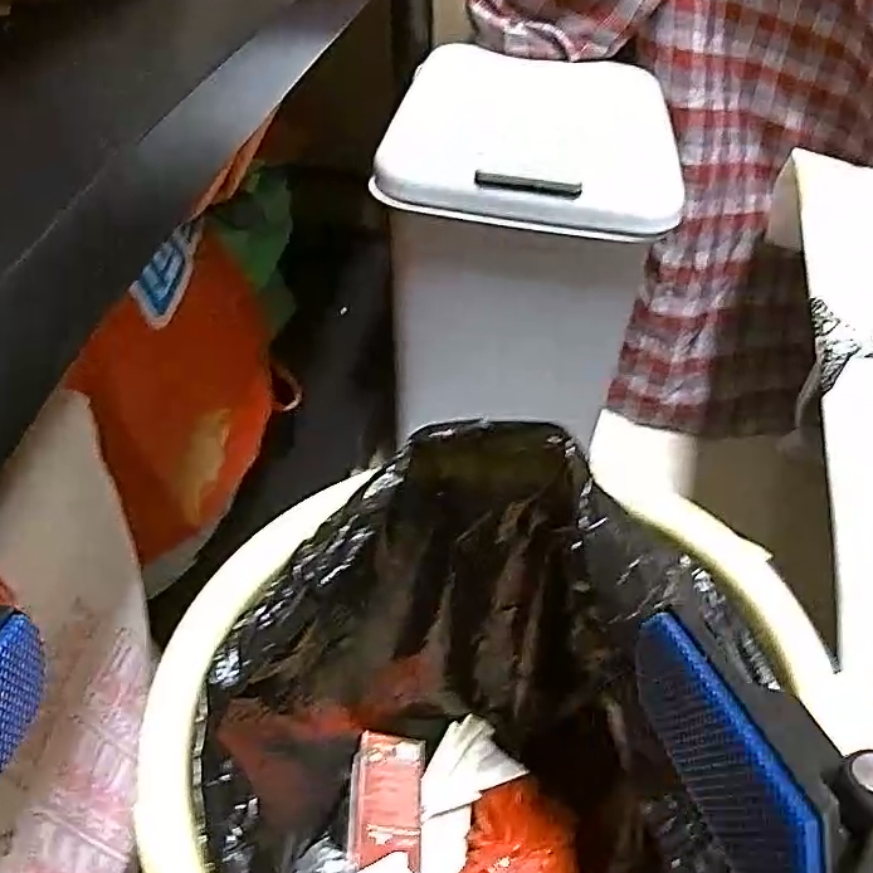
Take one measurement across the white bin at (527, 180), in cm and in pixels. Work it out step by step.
True size ≈ 16.3 cm
Edge pixels: (391, 238), (646, 251)
Size in pixels = √((646 − 391)² + (251 − 238)²) = 255 px
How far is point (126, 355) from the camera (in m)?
0.373
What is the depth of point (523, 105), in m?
0.498
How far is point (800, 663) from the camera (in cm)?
27.0
